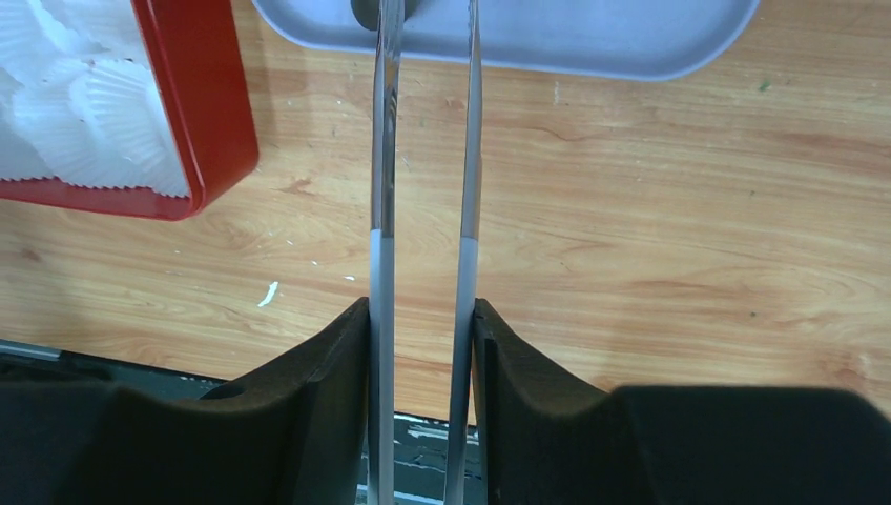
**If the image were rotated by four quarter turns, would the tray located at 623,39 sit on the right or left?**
right

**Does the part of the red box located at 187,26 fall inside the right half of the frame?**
no

